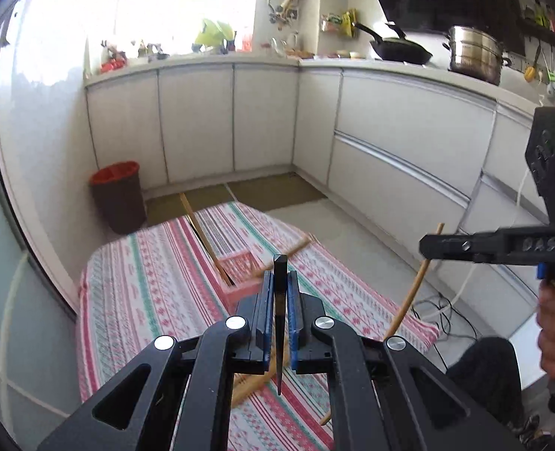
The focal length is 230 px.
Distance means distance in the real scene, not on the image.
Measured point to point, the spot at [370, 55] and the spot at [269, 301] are 1755 mm apart.
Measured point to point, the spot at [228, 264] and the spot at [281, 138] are 1167 mm apart.
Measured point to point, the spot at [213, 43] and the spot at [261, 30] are 467 mm apart.
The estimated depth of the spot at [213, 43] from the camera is 1133 mm.
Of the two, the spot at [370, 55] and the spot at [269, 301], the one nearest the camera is the spot at [269, 301].
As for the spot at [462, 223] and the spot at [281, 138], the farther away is the spot at [281, 138].
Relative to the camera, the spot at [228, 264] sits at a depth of 391 mm.
